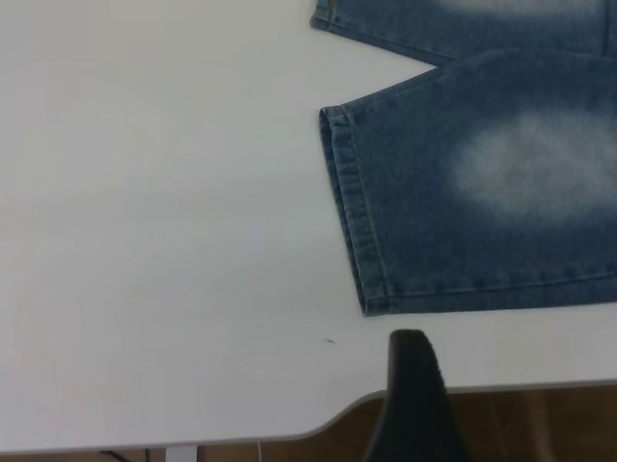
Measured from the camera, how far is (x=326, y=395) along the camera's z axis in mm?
364

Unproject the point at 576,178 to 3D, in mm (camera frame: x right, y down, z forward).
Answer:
(189, -43, 431)

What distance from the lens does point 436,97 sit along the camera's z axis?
45.4cm

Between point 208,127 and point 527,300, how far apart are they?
0.263 meters

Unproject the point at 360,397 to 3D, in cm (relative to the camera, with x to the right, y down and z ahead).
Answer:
(2.8, 9.9, 36.4)

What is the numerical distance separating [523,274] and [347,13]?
24.8 centimetres

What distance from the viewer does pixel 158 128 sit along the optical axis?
1.495ft

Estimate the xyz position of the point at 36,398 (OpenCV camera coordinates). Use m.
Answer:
(-0.170, 0.098, 0.363)

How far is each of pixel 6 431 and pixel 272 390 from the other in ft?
0.519

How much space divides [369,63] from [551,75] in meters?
0.140

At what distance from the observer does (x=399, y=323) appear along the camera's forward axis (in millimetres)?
384

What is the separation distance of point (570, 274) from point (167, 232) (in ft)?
0.912

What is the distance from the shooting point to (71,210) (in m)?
0.426

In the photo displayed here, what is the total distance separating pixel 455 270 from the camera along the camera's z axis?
40.0 centimetres

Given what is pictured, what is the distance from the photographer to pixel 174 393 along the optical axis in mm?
365

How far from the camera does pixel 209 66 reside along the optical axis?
1.558ft

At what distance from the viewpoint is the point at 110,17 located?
487 millimetres

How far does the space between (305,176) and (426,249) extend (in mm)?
104
